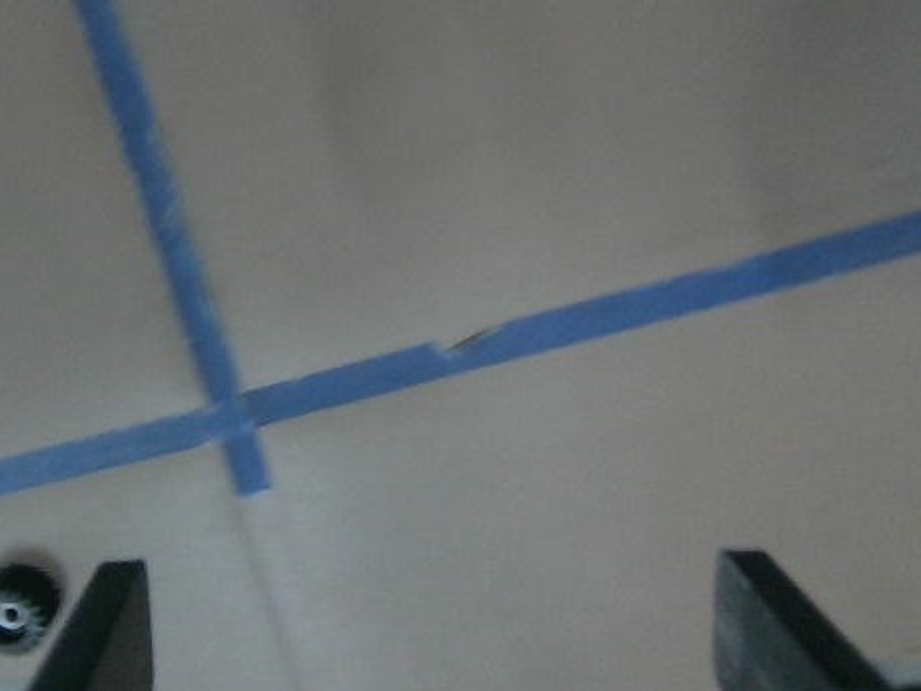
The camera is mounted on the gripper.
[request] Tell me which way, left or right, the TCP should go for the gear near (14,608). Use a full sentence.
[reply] The side of the gripper that the gear near (14,608) is on is the left.
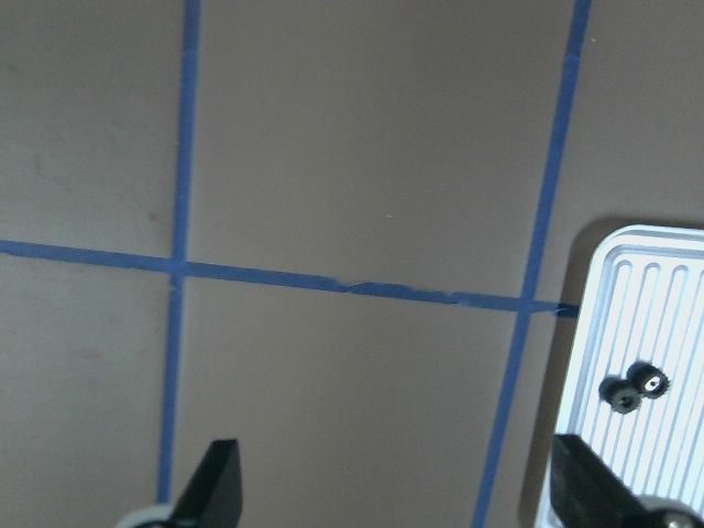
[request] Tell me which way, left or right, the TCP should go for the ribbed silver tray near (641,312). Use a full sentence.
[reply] The side of the gripper that the ribbed silver tray near (641,312) is on is the right.
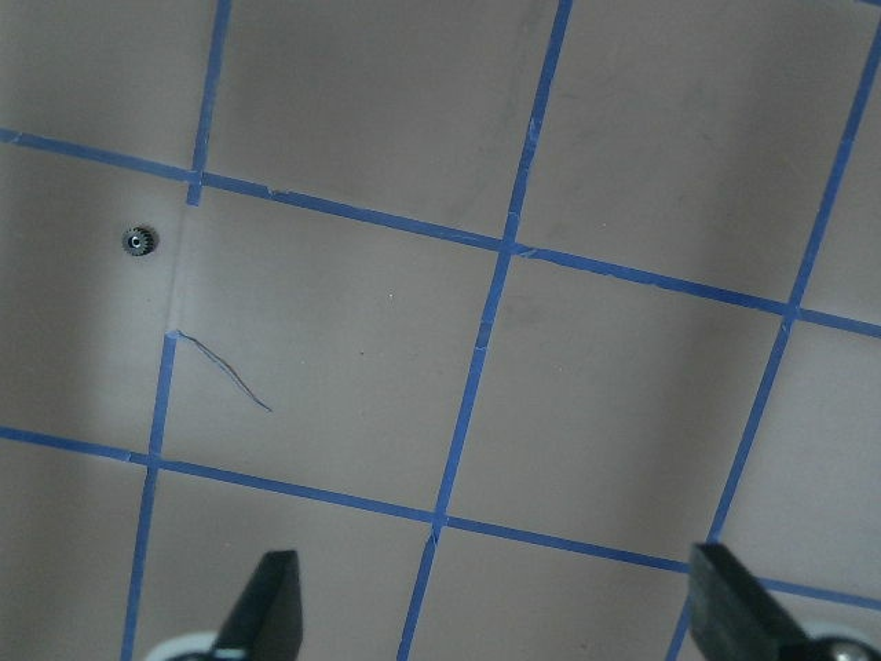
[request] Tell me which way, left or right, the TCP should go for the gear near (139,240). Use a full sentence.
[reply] The side of the gripper that the gear near (139,240) is on is the left.
